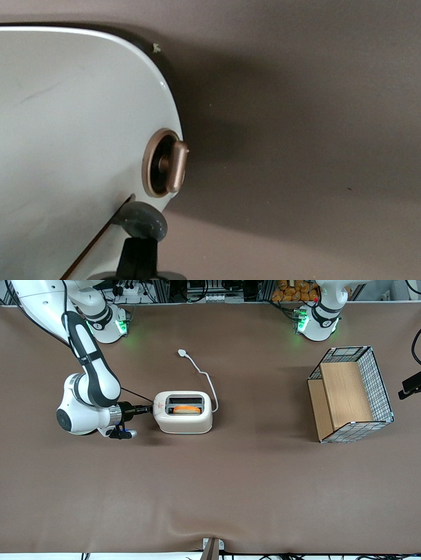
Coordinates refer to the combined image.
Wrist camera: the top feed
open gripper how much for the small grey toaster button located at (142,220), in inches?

0.6 inches or so.

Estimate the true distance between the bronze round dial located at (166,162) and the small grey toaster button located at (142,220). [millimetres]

About 47 millimetres apart.

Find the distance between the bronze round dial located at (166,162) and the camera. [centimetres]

Estimated at 19.2 centimetres.

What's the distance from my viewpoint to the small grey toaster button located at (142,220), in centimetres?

The depth is 15.2 centimetres.

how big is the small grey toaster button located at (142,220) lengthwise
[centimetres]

It measures roughly 2.5 centimetres.

